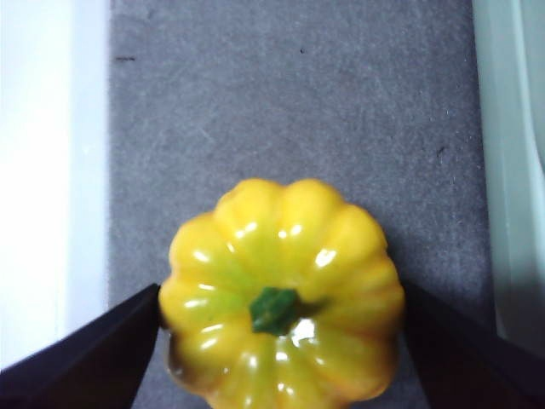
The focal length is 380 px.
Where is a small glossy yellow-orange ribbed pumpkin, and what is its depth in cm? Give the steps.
Pixel: (281, 290)
Edges: (160, 293), (403, 293)
Size in the image = 403 - 160 = 243 px
True size ≈ 6.6 cm
Depth = focal length · true size / size in the image = 380 · 6.6 / 243 = 10.3 cm
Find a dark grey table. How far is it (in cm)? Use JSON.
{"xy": [281, 103], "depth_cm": 16.5}
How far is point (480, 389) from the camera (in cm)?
7.8
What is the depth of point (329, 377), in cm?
9.5
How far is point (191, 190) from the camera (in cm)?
16.3
